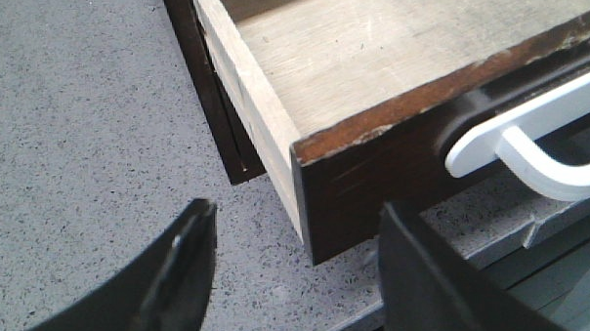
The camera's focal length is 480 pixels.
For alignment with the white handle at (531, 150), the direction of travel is right.
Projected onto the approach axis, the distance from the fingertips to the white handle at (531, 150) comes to 51 millimeters.
